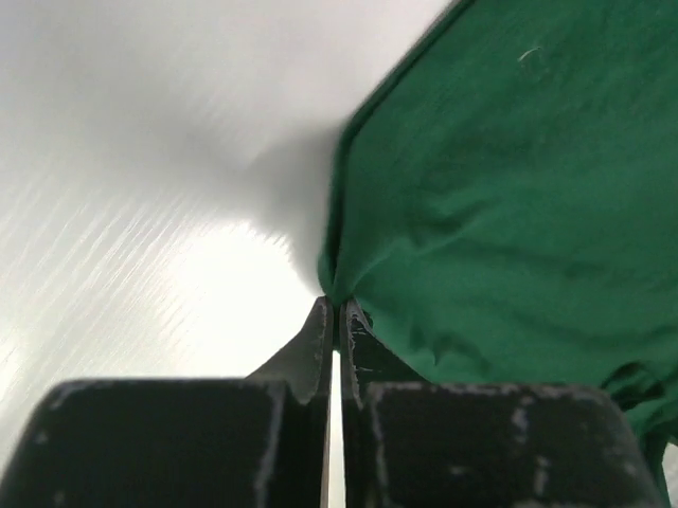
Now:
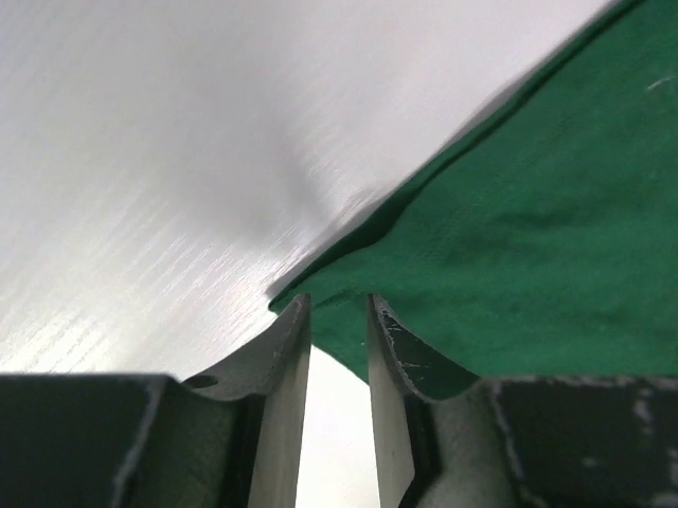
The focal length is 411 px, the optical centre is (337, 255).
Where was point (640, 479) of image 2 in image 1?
on the gripper
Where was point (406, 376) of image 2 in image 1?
on the gripper
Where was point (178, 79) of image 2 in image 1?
out of view
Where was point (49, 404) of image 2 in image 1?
on the gripper
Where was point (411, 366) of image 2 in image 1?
on the gripper
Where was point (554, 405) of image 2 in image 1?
on the gripper
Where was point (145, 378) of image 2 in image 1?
on the gripper
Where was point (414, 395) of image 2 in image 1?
on the gripper
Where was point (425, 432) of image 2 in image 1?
on the gripper
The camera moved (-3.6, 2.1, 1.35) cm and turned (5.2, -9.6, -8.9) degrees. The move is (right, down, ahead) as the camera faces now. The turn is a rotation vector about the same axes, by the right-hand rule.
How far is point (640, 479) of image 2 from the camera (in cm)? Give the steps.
In image 1: it moves with the camera, so can't triangulate
Depth by eye ≈ 2.8 cm
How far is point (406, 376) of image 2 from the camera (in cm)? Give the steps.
In image 1: it moves with the camera, so can't triangulate
Depth by eye ≈ 7.8 cm
